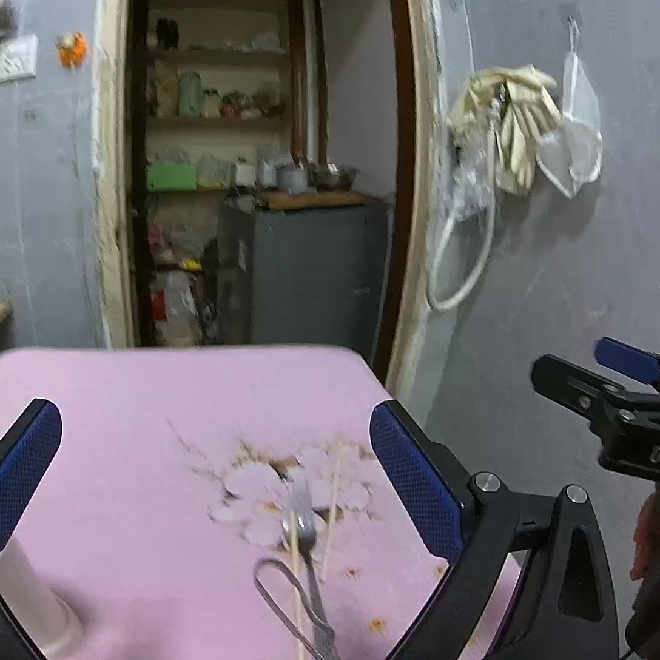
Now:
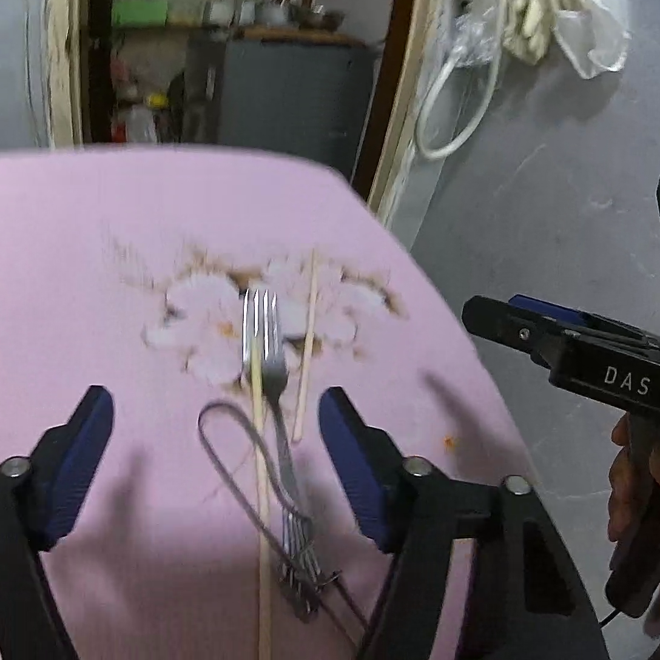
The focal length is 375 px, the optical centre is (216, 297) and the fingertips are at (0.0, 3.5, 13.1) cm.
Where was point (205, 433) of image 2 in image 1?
[259, 579]
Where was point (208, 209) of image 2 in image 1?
[252, 406]
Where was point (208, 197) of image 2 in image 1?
[251, 395]
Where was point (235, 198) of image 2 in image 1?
[272, 395]
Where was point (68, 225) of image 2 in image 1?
[138, 421]
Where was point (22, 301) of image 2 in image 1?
[110, 484]
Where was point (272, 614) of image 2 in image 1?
out of view
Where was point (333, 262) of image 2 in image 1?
[353, 444]
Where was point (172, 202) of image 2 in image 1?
[222, 401]
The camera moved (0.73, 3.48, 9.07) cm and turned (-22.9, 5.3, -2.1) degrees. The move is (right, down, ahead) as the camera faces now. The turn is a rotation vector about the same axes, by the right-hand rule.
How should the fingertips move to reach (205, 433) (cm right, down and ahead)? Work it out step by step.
Same point in image 1: (259, 579)
Lens distortion: too large to triangulate
Estimated depth ≈ 17.9 cm
Right of the camera ≈ -0.5 cm
Down from the camera ≈ 6.8 cm
From the fingertips = (right, down, depth) - fingertips = (-0.5, 6.8, 17.9) - (0.0, 3.5, 13.1) = (-0.5, 3.3, 4.8) cm
Would the fingertips close on that exact spot? no
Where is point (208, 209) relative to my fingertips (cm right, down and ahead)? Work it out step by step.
Same point in image 1: (252, 406)
Lens distortion: too large to triangulate
Estimated depth ≈ 33.7 cm
Right of the camera = (x - centre x) · depth / focal length = (208 - 216) · 33.7 / 375 = -0.7 cm
Down from the camera = (y - centre y) · depth / focal length = (209 - 297) · 33.7 / 375 = -7.9 cm
From the fingertips = (right, down, depth) - fingertips = (-0.7, -7.9, 33.7) - (0.0, 3.5, 13.1) = (-0.7, -11.4, 20.6) cm
Would the fingertips close on that exact spot? no
